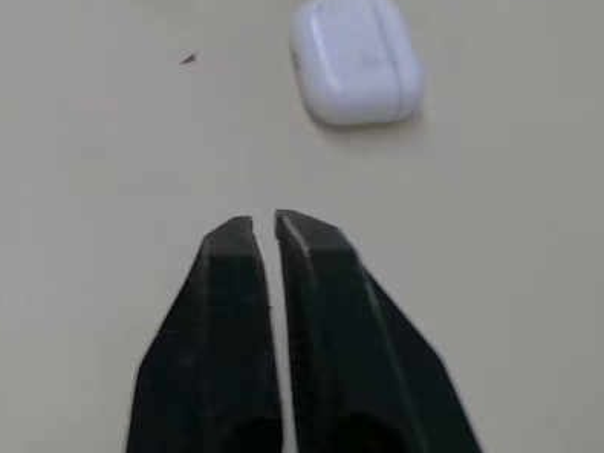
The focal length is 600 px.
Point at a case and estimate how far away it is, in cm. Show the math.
Position in the image: (353, 58)
Edges: (296, 67), (414, 52)
Apparent size = √((414 − 296)² + (67 − 52)²) = 119 px
Physical size ≈ 4.2 cm
Depth = focal length × physical size / apparent size = 600 × 4.2 / 119 = 21.2 cm
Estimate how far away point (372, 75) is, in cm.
20.4
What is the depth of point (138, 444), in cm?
6.1
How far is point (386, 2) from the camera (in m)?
0.219
